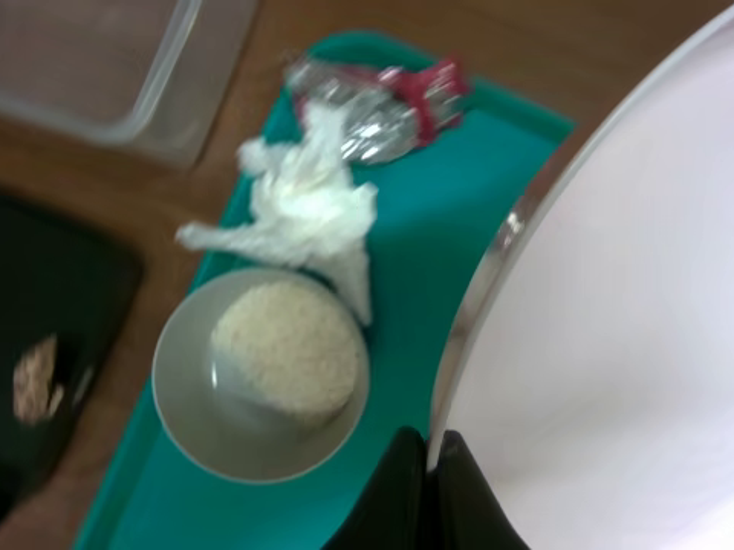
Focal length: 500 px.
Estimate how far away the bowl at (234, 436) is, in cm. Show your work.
True size: about 12.0 cm
Edges: (152, 375), (367, 375)
Size in the image = 367 - 152 = 215 px
Depth = focal length * true size / size in the image = 500 * 12.0 / 215 = 27.9 cm
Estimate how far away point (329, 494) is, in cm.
32.3
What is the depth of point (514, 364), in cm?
9.4
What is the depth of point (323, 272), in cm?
30.2
